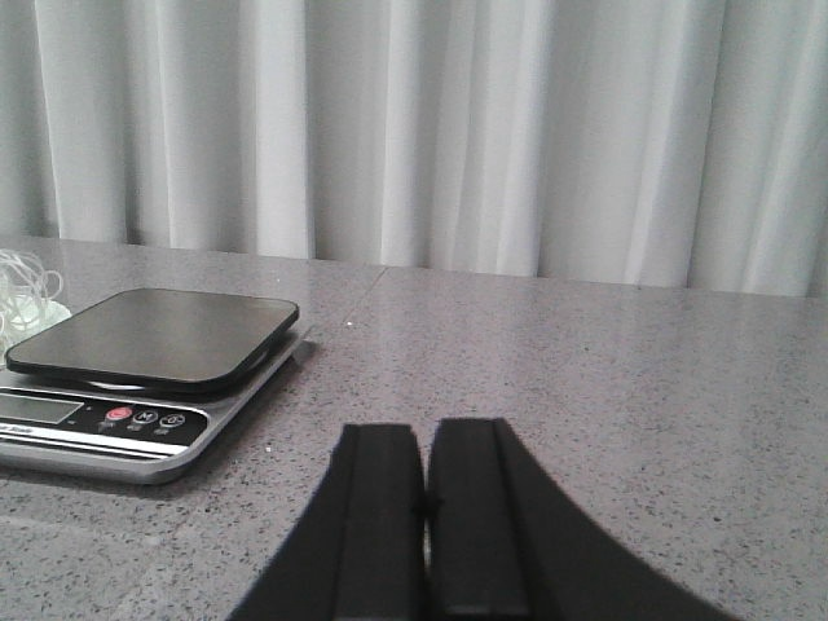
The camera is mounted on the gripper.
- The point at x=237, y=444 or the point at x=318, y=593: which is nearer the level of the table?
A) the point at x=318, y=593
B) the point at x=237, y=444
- B)
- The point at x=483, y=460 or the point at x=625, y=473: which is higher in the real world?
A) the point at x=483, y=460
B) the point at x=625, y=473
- A)
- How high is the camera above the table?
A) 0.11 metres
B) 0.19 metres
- B)
